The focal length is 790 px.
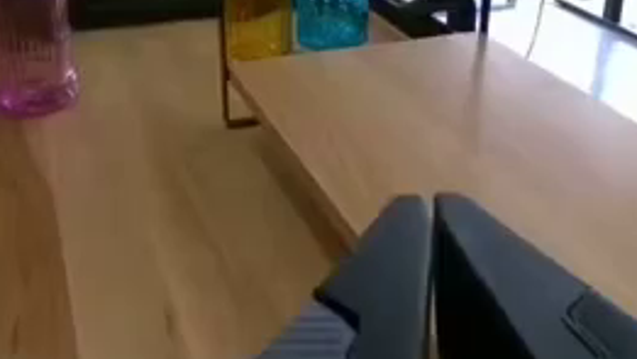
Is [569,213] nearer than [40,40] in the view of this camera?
Yes

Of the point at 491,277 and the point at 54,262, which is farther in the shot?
the point at 54,262

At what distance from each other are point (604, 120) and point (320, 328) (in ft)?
1.388

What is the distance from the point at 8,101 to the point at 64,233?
168 millimetres

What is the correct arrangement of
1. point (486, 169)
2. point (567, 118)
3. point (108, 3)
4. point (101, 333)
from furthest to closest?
point (108, 3) → point (567, 118) → point (486, 169) → point (101, 333)

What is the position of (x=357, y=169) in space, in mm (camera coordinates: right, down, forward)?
(20, -6, 405)

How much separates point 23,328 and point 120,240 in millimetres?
75

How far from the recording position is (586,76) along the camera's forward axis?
2.986 meters

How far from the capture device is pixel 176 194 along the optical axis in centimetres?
46.7

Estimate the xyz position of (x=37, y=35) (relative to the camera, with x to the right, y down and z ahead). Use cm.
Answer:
(-19.2, -9.9, 54.5)

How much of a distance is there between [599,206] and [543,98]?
12.6 cm

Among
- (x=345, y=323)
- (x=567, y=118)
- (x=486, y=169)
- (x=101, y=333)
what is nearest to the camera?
(x=345, y=323)

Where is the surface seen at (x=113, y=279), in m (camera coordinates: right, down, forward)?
(-0.099, 0.047, 0.397)

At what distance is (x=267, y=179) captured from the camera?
1.581 ft

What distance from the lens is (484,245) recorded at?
87 millimetres

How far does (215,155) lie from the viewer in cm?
51.0

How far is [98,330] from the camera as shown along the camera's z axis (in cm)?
36.3

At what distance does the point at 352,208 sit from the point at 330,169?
3.9cm

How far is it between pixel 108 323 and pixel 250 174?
147 mm

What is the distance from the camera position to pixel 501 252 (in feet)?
0.277

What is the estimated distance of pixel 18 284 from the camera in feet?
1.289

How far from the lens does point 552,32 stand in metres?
3.418

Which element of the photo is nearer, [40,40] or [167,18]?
[40,40]
